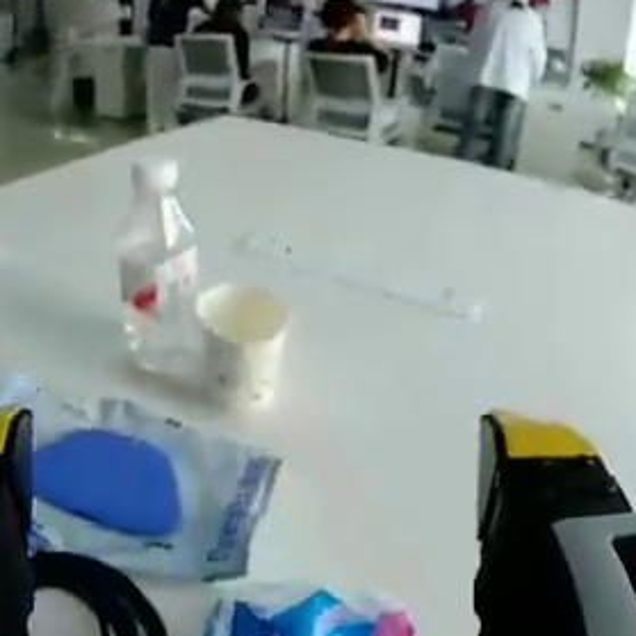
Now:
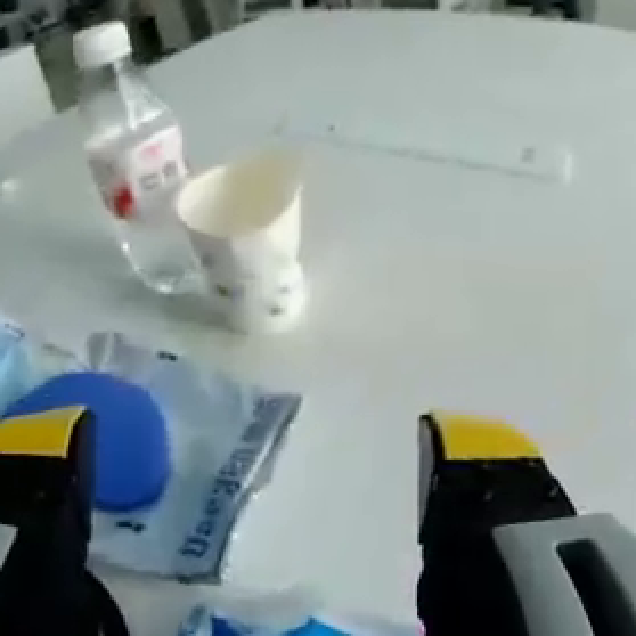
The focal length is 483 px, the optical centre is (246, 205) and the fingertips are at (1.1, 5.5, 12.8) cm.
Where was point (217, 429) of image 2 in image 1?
[219, 478]
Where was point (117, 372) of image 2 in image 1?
[127, 431]
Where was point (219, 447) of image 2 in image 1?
[223, 491]
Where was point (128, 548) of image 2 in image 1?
[160, 560]
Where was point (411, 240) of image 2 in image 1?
[355, 355]
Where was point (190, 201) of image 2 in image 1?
[206, 309]
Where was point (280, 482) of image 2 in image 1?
[273, 515]
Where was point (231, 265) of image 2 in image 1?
[235, 363]
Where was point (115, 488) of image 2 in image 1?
[141, 518]
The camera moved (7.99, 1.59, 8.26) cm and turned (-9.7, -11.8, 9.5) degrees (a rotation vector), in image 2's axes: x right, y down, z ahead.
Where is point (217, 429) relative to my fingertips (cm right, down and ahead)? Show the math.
Match in image 1: (219, 478)
Lens distortion: noticeable, but triangulation still works here
Corrected for the turn = (219, 478) rotated by (9.7, 11.8, -9.5) degrees = (354, 375)
Shift in x = 354 - 217 = 137 px
Pixels from centre = 354 - 246 = 108 px
Depth = (focal length · move right - pixels from centre · move ahead) / shift = (483 · 7.99 - 108 · 8.26) / 137 = (3859.17 - 892.08) / 137 = 2967.09 / 137 = 21.7 cm
Right of the camera ≈ -1.4 cm
Down from the camera ≈ 10.9 cm
Offset = (right, down, depth) - fingertips = (-1.4, 10.9, 21.7) - (1.1, 5.5, 12.8) = (-2.5, 5.4, 8.9) cm
Would closing now pinch that exact spot? no
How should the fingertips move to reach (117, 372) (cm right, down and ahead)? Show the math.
Match in image 1: (127, 431)
Lens distortion: noticeable, but triangulation still works here
Corrected for the turn = (127, 431) rotated by (9.7, 11.8, -9.5) degrees = (262, 341)
Shift in x = 262 - 117 = 145 px
Pixels from centre = 262 - 246 = 16 px
Depth = (focal length · move right - pixels from centre · move ahead) / shift = (483 · 7.99 - 16 · 8.26) / 145 = (3859.17 - 132.16) / 145 = 3727.01 / 145 = 25.7 cm
Right of the camera ≈ -7.4 cm
Down from the camera ≈ 9.5 cm
Offset = (right, down, depth) - fingertips = (-7.4, 9.5, 25.7) - (1.1, 5.5, 12.8) = (-8.5, 4.0, 12.9) cm
Would closing now pinch that exact spot? no
